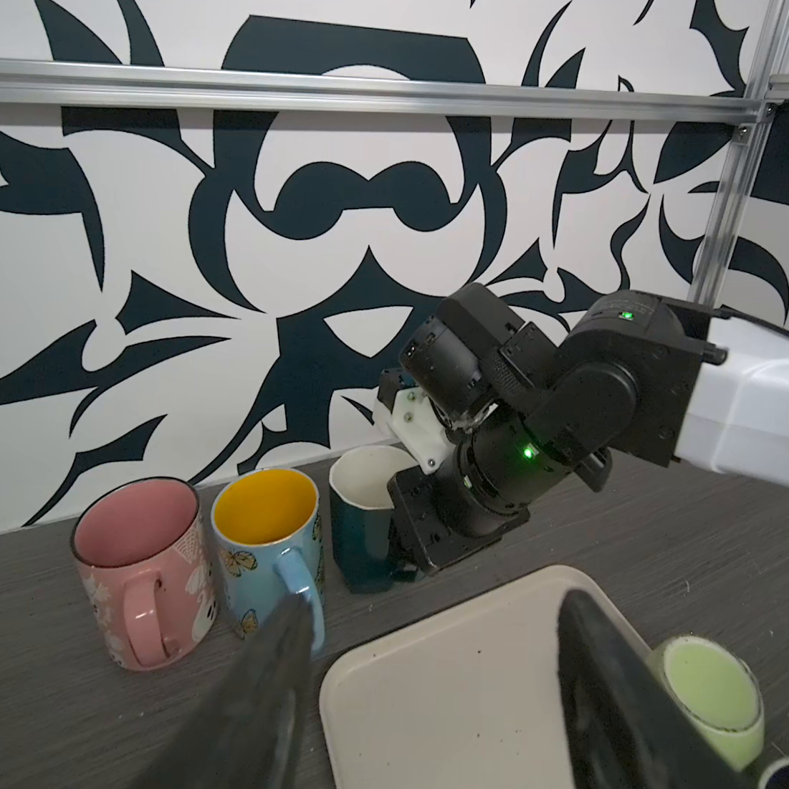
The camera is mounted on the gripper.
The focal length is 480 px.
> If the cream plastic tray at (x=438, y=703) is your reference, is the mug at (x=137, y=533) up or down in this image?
Up.
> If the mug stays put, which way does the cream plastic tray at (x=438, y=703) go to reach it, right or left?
Left.
